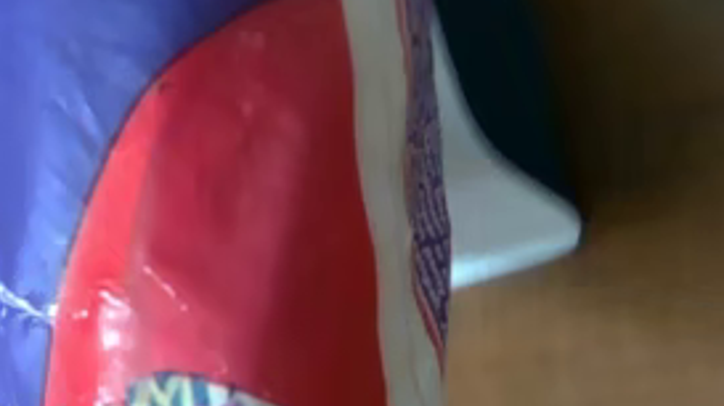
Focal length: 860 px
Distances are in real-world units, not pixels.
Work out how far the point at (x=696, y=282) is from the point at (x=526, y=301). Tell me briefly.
They're about 43 mm apart.
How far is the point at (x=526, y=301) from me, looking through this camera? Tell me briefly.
Estimated at 234 mm.
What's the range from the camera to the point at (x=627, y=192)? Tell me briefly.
Somewhere near 221 mm.
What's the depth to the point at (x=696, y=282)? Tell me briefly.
Roughly 205 mm.
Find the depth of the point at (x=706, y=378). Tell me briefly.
Approximately 199 mm.
